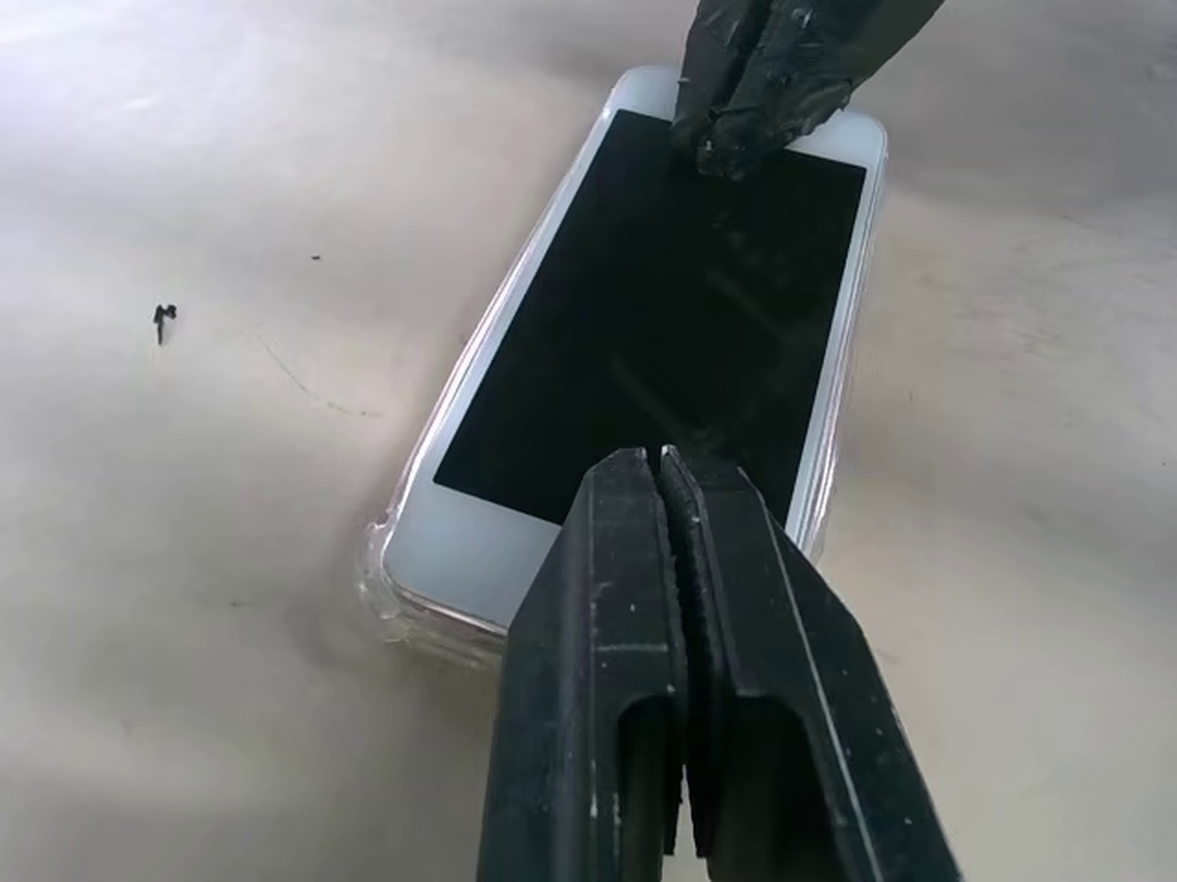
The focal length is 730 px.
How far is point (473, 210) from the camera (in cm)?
13.3
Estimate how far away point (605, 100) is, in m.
0.150
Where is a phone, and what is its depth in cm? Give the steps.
Pixel: (675, 304)
Endpoints: (471, 339), (834, 426)
Size in the image = √((834 − 471)² + (426 − 339)²) = 373 px
Real size ≈ 5.7 cm
Distance from the camera = focal length × real size / size in the image = 730 × 5.7 / 373 = 11.2 cm
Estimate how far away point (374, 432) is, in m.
0.109
